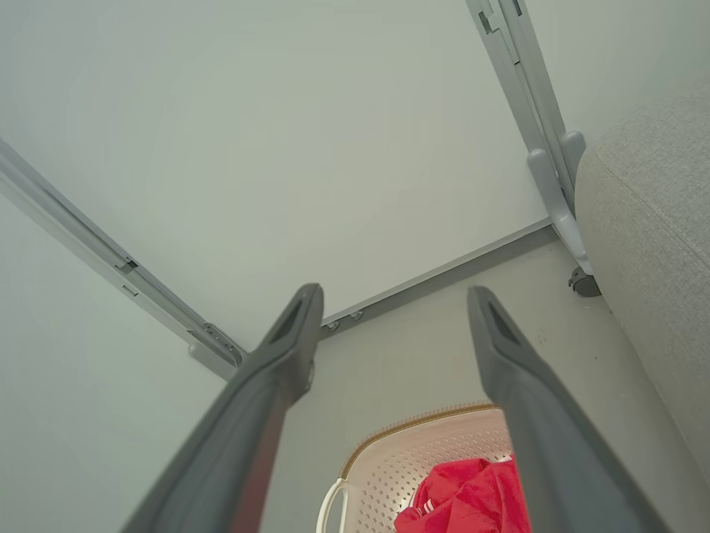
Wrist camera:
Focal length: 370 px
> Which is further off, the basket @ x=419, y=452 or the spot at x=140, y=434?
the spot at x=140, y=434
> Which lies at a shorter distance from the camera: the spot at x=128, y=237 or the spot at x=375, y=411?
the spot at x=375, y=411
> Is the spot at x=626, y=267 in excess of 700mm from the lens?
nope
